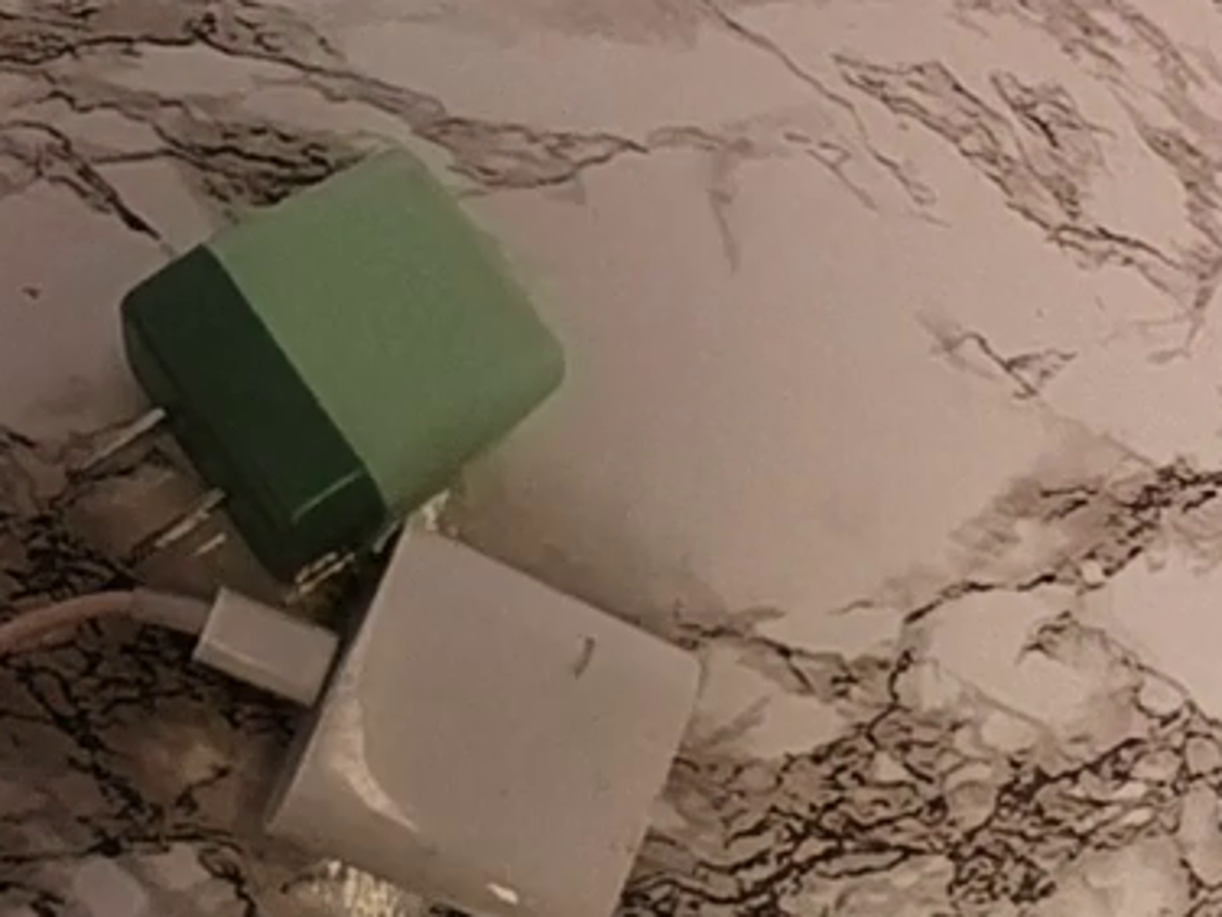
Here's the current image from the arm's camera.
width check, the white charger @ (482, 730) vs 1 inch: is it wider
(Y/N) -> Y
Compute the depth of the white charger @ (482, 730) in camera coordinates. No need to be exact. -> 5 inches
